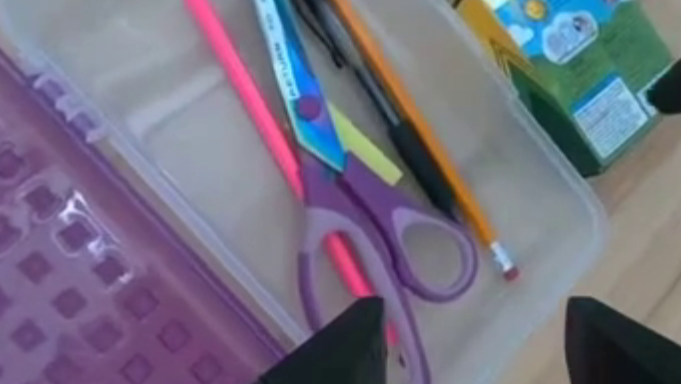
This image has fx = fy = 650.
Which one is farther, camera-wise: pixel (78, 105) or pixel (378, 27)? pixel (378, 27)
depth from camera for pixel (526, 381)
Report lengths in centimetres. approx. 28.0 cm
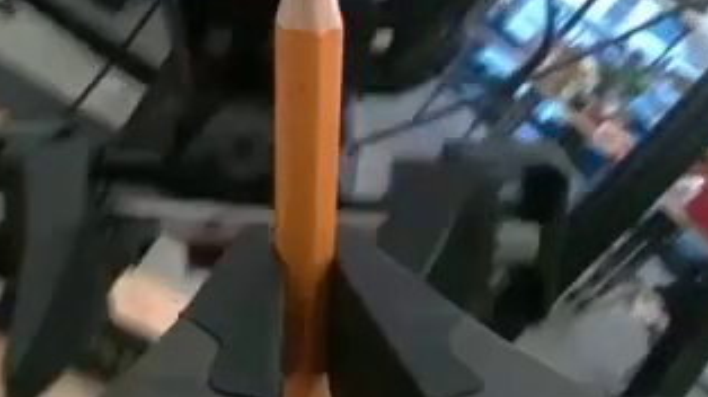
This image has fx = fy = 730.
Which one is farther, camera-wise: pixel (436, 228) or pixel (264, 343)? pixel (436, 228)
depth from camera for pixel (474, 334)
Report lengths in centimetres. approx. 7.5 cm
